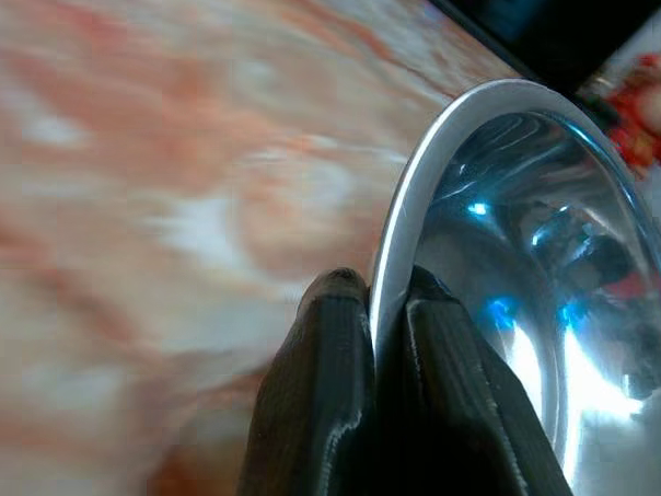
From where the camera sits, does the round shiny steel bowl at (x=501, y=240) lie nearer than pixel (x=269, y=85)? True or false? True.
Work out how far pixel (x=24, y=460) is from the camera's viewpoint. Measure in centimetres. 11.3 centimetres from the camera.
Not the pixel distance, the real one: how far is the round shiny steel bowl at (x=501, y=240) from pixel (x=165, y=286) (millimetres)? I get 126 millimetres.
